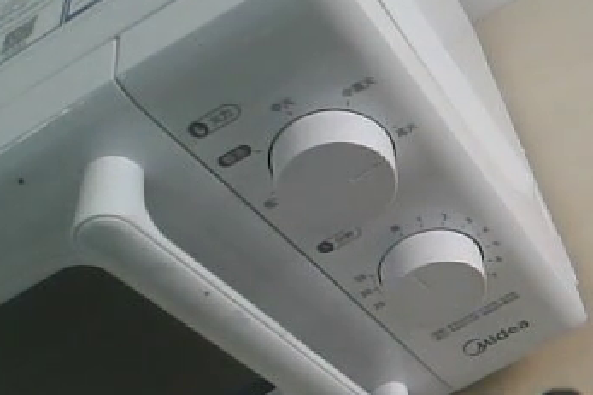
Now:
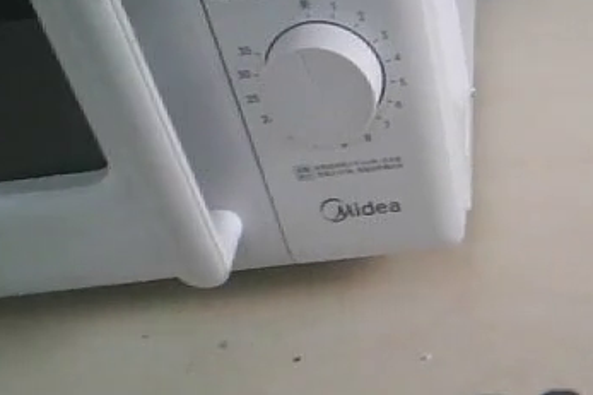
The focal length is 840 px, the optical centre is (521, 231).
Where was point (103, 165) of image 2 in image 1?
[272, 387]
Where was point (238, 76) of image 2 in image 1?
[361, 295]
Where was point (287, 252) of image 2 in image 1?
[447, 386]
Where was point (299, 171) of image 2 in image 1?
[436, 334]
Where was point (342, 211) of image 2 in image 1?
[481, 344]
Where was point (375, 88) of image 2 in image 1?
[479, 266]
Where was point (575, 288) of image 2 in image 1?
out of view
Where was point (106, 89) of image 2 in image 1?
[278, 373]
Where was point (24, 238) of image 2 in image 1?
out of view
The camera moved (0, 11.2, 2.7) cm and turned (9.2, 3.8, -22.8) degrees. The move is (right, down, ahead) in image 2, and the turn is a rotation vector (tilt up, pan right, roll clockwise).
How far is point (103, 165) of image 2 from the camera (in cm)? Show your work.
Same point in image 1: (272, 387)
Lens distortion: small
Without the rotation = (272, 387) rotated by (-9.2, -3.8, 22.8) degrees = (130, 405)
Parallax in y = 405 - 165 = 240 px
Pixels from centre = 405 - 231 = 174 px
Depth = (focal length × move down - pixels from centre × move ahead) / parallax = (840 × 11.2 - 174 × 2.7) / 240 = (9408 - 469.8) / 240 = 8938.2 / 240 = 37.2 cm
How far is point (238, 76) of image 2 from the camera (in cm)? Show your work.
Same point in image 1: (361, 295)
Lens distortion: small
Without the rotation = (361, 295) rotated by (-9.2, -3.8, 22.8) degrees = (260, 350)
Parallax in y = 350 - 76 = 274 px
Pixels from centre = 350 - 231 = 119 px
Depth = (focal length × move down - pixels from centre × move ahead) / parallax = (840 × 11.2 - 119 × 2.7) / 274 = (9408 - 321.3) / 274 = 9086.7 / 274 = 33.2 cm
